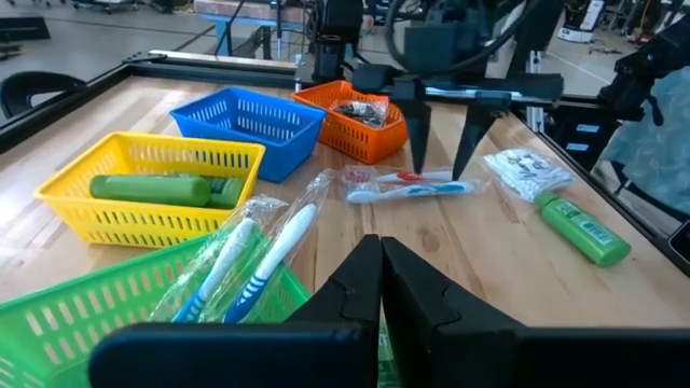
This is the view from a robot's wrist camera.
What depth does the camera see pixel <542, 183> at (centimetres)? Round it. 41 centimetres or so.
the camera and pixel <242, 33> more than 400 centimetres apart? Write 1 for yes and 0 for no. 0
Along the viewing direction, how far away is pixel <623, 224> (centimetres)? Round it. Roughly 39 centimetres.
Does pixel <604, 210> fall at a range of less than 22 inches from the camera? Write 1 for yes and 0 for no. 1
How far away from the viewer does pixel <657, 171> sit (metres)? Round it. Pixel <657, 171> sits about 1.79 metres away.
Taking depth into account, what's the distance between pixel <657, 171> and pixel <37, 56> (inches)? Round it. About 159 inches.
